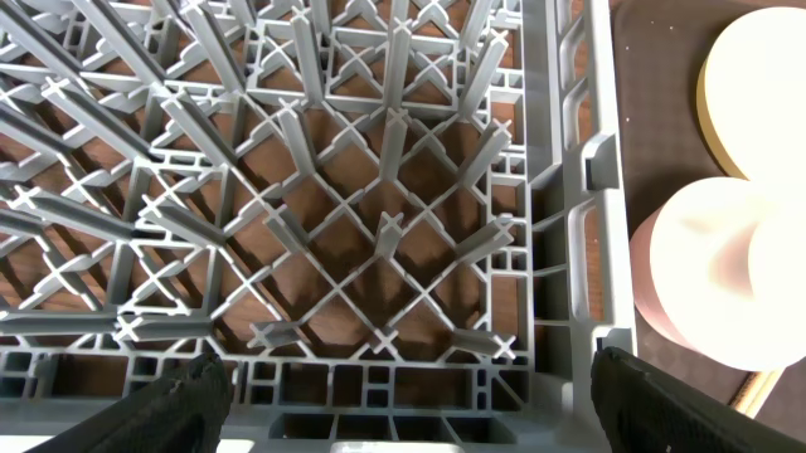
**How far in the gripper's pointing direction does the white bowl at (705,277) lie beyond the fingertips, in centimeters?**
roughly 12.0 cm

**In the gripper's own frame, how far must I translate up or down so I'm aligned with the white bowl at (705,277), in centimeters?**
down: 5.2 cm

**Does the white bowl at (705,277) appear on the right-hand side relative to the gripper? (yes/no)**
yes

